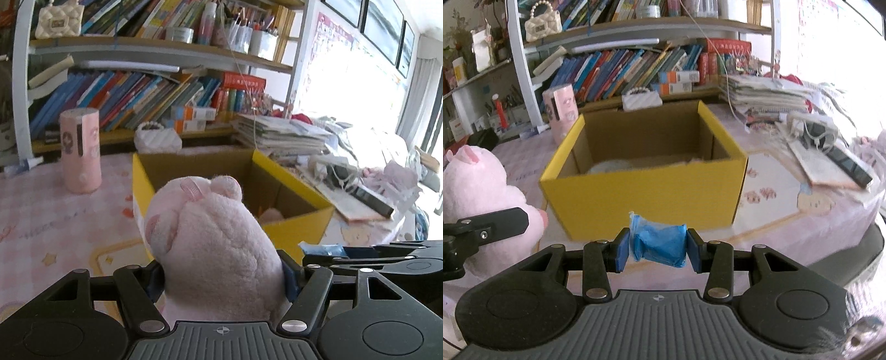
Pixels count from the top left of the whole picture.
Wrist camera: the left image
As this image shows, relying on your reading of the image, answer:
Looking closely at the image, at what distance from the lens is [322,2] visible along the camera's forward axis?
110.3 centimetres

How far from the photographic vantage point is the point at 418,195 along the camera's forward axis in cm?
76.8

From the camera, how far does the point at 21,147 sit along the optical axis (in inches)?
18.12

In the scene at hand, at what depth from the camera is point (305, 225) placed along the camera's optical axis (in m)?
0.292

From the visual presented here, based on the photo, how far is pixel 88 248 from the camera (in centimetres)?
31.6

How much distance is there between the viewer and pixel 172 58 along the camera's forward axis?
75.9 centimetres

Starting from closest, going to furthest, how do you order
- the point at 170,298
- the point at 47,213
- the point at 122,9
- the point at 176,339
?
the point at 176,339 < the point at 170,298 < the point at 47,213 < the point at 122,9

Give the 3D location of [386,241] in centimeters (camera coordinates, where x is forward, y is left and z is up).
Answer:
(49.0, -41.1, -14.6)

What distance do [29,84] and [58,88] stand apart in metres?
0.096

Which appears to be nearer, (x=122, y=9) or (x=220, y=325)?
(x=220, y=325)

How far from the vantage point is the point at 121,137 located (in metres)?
0.658

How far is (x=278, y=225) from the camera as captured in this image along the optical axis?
26.1cm

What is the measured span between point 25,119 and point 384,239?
93.0 cm

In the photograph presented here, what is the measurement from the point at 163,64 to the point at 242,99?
0.331 meters

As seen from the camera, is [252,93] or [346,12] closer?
[252,93]

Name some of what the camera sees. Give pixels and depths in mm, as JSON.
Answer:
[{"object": "shelves", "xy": [158, 50], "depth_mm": 655}]

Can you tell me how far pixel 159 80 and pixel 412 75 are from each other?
3.492m

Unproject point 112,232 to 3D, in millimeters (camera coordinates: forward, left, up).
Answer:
(360, 176, -83)
